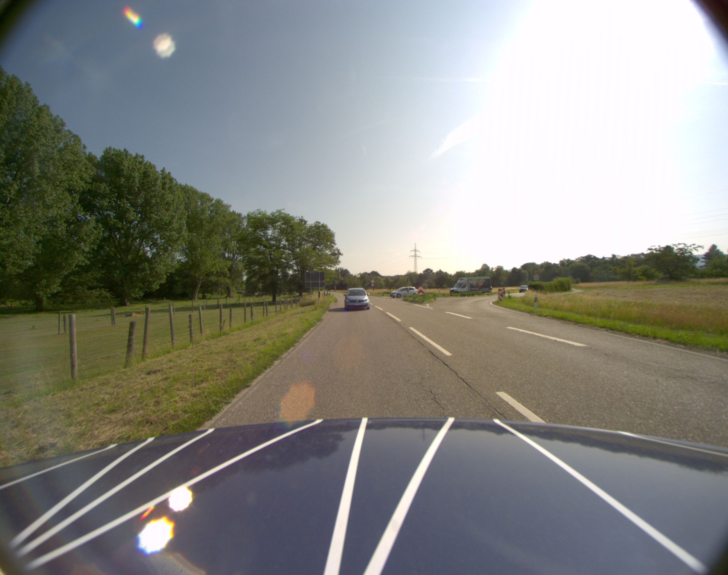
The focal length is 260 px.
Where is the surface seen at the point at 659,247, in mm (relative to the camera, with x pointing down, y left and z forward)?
(-8078, -55302, 48043)

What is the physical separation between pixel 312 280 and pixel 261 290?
26.8 m

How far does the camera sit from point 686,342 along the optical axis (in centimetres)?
649

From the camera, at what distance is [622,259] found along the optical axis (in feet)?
189

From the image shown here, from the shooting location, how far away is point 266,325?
14256 mm

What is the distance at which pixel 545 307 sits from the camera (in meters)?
16.8

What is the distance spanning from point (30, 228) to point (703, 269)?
343 feet

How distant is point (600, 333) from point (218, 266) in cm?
8098

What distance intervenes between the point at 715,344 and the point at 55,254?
66.0 m

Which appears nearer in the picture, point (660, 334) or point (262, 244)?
point (660, 334)

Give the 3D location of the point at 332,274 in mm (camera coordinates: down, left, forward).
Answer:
(-3191, 6649, 52025)

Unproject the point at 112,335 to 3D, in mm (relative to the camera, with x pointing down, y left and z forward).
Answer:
(2976, 16899, 17078)

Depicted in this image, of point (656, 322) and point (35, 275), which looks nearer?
point (656, 322)

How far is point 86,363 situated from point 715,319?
21.7 metres

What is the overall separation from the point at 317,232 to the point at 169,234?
34729 mm

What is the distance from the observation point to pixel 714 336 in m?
7.12

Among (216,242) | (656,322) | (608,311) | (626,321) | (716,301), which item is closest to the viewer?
(656,322)

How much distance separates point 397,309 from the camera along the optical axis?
59.9 ft

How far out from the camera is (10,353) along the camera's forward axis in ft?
38.5

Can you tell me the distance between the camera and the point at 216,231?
7829 centimetres

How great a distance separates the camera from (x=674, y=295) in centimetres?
2262

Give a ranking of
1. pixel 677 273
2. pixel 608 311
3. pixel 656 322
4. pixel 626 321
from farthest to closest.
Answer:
1. pixel 677 273
2. pixel 608 311
3. pixel 626 321
4. pixel 656 322

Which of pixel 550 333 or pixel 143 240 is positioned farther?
pixel 143 240
